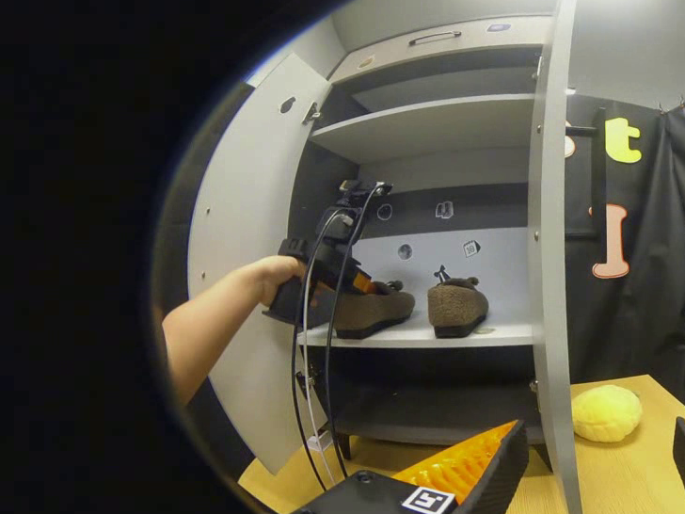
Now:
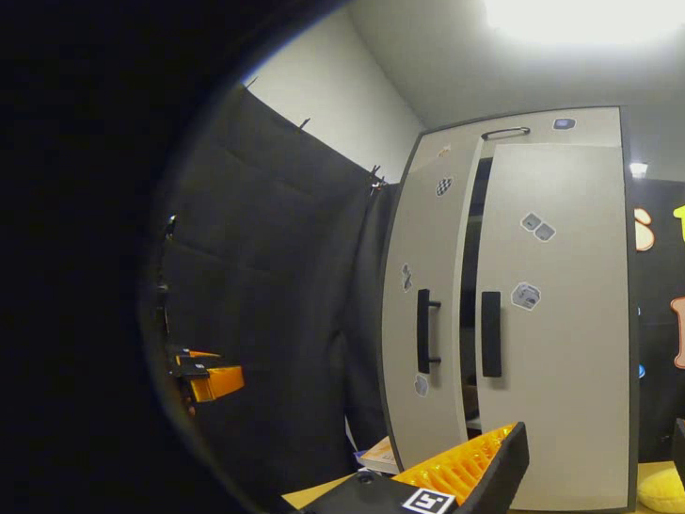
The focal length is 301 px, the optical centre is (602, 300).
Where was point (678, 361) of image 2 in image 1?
[596, 270]
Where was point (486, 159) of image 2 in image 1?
[413, 63]
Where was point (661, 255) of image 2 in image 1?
[581, 163]
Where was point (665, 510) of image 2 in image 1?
[599, 438]
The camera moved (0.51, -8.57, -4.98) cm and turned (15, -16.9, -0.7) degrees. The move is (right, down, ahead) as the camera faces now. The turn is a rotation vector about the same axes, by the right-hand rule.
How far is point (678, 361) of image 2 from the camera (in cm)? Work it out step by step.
Same point in image 1: (596, 270)
Lens distortion: too large to triangulate
Depth by eye ≈ 108.6 cm
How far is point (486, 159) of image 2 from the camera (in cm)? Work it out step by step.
Same point in image 1: (413, 63)
Lens distortion: too large to triangulate
Depth by eye ≈ 58.0 cm
